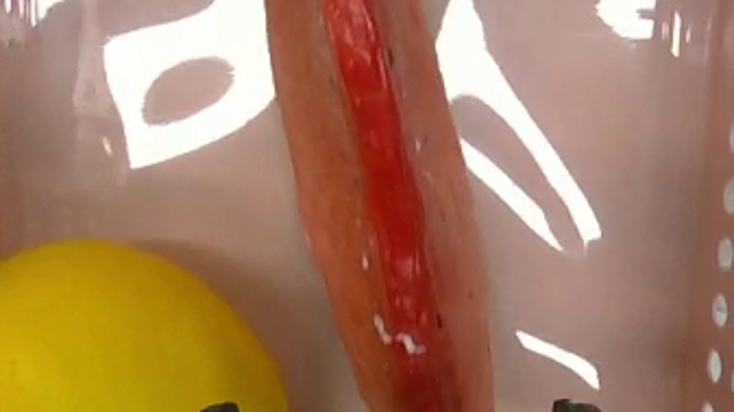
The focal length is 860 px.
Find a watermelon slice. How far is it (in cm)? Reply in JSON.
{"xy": [382, 223], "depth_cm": 17.6}
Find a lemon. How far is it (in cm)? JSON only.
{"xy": [90, 376], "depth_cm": 17.8}
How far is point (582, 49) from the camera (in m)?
0.227
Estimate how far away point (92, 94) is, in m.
0.224
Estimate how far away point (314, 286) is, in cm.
23.7
